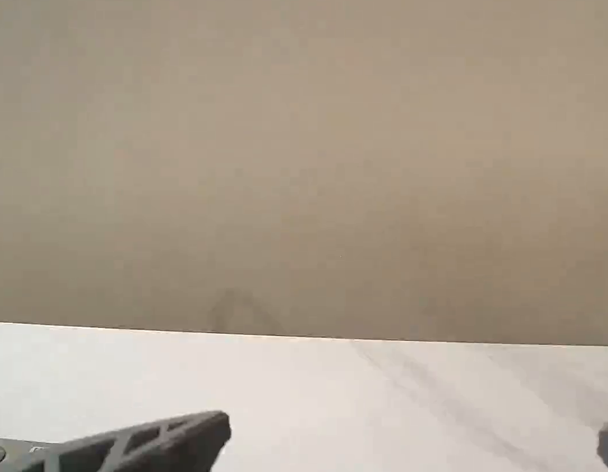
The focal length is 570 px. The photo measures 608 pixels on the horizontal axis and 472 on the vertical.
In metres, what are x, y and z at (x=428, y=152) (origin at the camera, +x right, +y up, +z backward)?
(0.211, 0.148, -0.963)

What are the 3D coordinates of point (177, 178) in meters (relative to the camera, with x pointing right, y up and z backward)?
(-0.222, 0.100, -1.017)

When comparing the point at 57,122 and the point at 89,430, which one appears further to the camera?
the point at 57,122

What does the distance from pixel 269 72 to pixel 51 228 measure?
0.486 metres

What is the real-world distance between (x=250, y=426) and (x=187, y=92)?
592 millimetres

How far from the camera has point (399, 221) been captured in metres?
1.004

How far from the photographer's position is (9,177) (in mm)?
1041

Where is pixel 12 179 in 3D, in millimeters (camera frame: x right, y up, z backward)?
(-522, 101, -1042)

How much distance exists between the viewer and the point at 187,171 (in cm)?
101.2

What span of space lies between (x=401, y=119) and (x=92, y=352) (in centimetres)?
59.7

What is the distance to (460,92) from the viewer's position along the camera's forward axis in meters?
0.930

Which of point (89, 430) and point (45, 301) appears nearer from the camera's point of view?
point (89, 430)

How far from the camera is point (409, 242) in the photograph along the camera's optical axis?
101.3 cm

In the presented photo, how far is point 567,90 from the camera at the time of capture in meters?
0.911

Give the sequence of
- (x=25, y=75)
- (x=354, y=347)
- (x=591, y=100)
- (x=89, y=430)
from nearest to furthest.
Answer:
1. (x=89, y=430)
2. (x=354, y=347)
3. (x=591, y=100)
4. (x=25, y=75)

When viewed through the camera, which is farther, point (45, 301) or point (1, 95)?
point (45, 301)

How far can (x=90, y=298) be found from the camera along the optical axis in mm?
1098

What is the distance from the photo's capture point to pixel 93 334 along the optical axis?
2.684ft

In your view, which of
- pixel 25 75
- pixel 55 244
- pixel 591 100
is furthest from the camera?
pixel 55 244

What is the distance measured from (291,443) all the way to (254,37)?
2.140 feet

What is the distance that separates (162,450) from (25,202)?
1078mm

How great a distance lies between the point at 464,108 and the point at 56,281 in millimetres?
808

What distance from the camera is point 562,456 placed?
1.724ft
